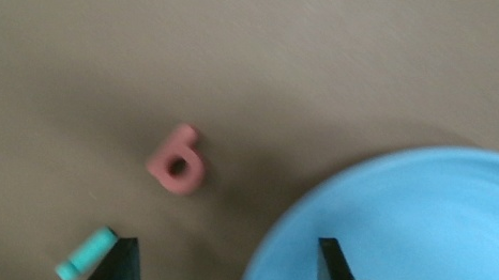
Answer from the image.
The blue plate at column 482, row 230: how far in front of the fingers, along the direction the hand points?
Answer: Along the gripper's pointing direction, the blue plate lies ahead of the fingertips by 41mm.
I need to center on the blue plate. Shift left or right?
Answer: For alignment with the blue plate, the direction of travel is right.
